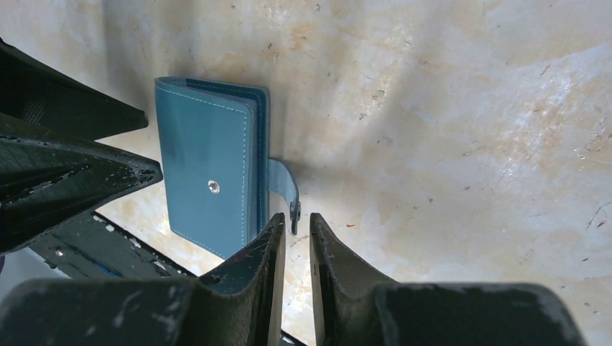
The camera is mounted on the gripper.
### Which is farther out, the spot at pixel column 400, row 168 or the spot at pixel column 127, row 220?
The spot at pixel column 127, row 220

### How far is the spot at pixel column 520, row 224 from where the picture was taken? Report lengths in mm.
146 mm

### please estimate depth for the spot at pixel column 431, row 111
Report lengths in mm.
143 mm

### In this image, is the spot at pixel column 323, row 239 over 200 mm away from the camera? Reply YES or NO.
NO

